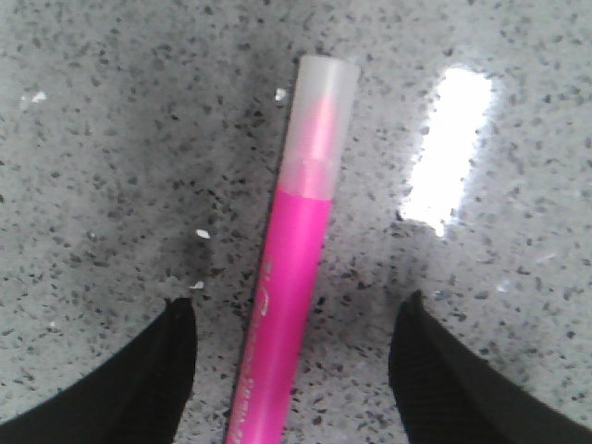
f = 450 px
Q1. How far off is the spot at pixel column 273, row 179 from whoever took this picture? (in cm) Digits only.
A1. 12.8

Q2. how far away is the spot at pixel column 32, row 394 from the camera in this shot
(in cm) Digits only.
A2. 14.5

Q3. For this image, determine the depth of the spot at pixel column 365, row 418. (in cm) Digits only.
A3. 13.7

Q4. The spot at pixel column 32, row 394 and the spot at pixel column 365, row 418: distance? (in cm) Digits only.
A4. 10.4

